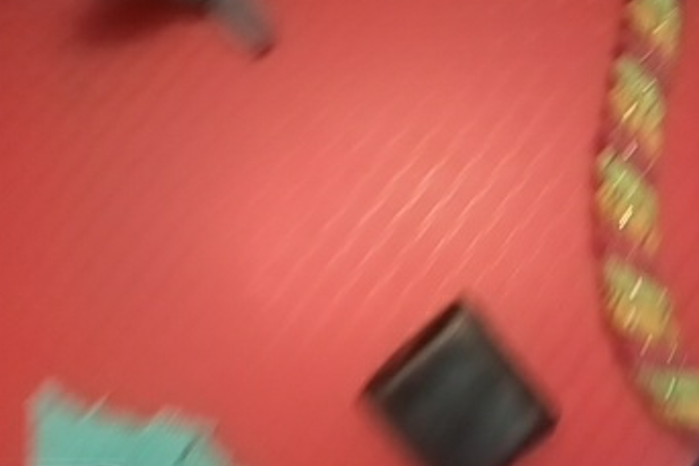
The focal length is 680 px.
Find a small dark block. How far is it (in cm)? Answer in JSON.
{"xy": [451, 393], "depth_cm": 19.3}
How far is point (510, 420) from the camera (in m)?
0.193
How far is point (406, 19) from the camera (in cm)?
22.2
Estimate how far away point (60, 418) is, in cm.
21.2
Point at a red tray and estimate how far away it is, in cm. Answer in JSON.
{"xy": [39, 182], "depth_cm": 22.1}
